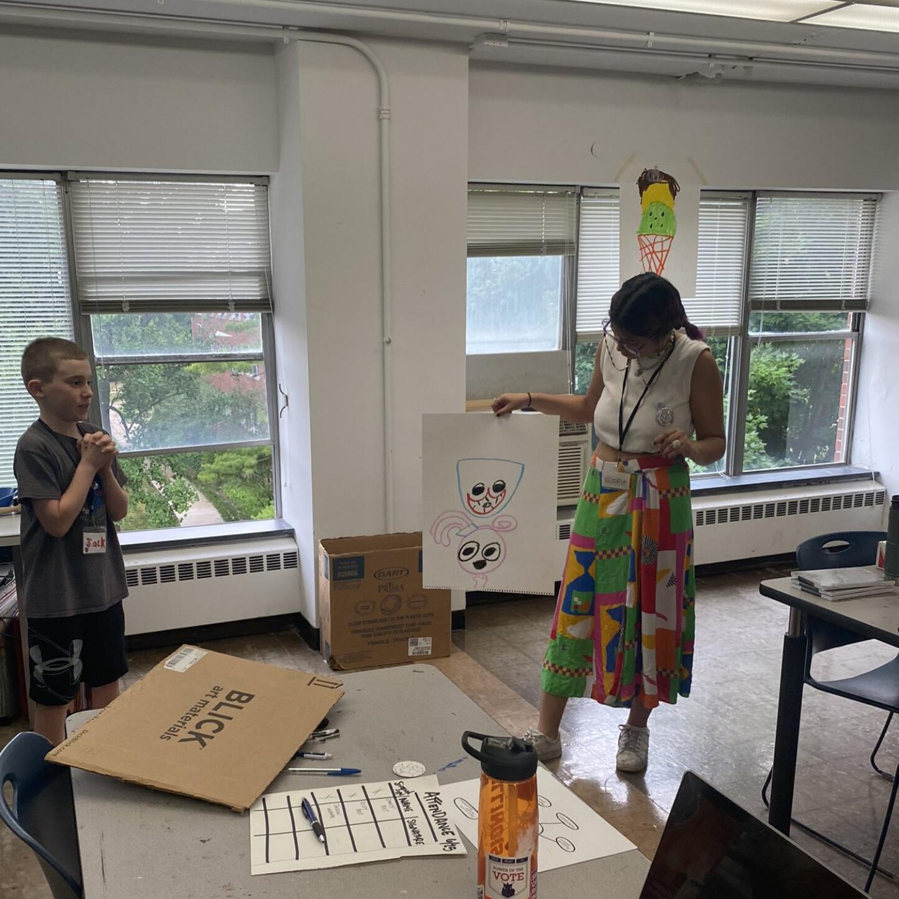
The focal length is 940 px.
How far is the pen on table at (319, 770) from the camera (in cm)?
163.6
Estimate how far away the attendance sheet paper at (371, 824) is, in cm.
145.6
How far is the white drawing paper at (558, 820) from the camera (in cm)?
147.3
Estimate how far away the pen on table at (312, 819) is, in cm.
147.1
